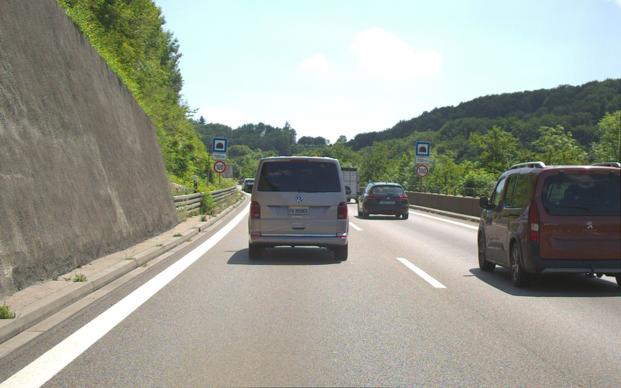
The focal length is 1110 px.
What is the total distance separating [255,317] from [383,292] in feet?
10.5

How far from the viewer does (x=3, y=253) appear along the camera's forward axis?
12606mm

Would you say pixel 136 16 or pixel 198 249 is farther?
pixel 136 16

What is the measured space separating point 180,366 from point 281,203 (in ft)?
35.1

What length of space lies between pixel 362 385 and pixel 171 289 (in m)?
7.04

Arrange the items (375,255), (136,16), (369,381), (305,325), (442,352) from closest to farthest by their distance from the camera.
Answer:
(369,381) → (442,352) → (305,325) → (375,255) → (136,16)

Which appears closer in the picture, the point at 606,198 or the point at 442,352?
the point at 442,352

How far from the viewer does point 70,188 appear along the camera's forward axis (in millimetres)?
17002

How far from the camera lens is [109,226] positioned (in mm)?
19475

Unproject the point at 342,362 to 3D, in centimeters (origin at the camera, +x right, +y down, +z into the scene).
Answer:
(28, 142, 914)

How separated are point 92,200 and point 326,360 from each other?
33.4 feet

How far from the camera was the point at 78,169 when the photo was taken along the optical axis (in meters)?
18.0

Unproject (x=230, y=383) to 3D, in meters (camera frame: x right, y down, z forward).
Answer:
(-0.57, 1.41, 8.13)

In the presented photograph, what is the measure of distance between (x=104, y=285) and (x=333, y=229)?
573 cm

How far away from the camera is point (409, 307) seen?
13233 mm

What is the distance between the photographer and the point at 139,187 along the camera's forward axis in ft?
79.3

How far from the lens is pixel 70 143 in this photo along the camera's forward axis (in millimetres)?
17987

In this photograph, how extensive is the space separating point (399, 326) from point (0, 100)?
20.2ft

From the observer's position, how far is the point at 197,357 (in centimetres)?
935

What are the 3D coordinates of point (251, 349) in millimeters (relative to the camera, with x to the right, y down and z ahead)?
(-509, 1408, 9855)

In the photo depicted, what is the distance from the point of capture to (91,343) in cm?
1005

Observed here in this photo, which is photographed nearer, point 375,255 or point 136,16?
point 375,255

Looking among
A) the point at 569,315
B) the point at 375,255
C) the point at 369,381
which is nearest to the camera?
the point at 369,381
